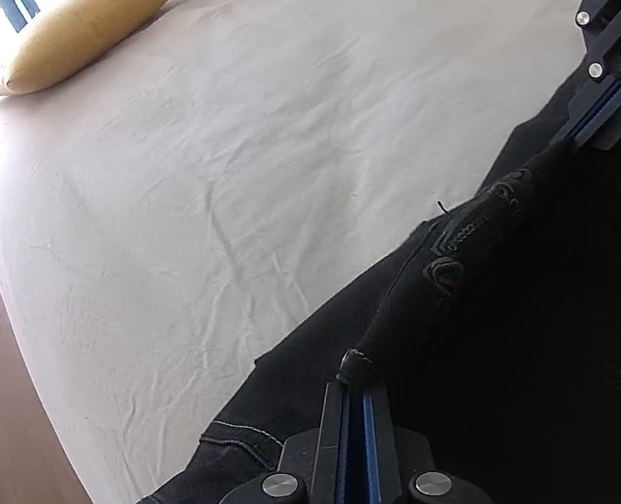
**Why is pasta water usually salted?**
To season the pasta

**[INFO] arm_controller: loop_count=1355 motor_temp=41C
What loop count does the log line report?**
1355

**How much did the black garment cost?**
I can't tell its price from this photo.

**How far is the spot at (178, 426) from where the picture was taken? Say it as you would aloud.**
Twenty-four centimetres

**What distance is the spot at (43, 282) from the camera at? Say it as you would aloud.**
Thirty-six centimetres

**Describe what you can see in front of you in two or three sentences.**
A black garment with visible stitching lies on a pale, wrinkled sheet, and two grippers with blue inner surfaces are at its edge, one at the bottom and one at the upper right. A smooth, tan-yellow object with a tapered end is in the upper left corner.

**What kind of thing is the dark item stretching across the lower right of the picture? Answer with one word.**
Clothing

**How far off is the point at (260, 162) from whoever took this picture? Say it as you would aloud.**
Thirty-seven centimetres

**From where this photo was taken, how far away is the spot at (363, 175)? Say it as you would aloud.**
Thirty-two centimetres

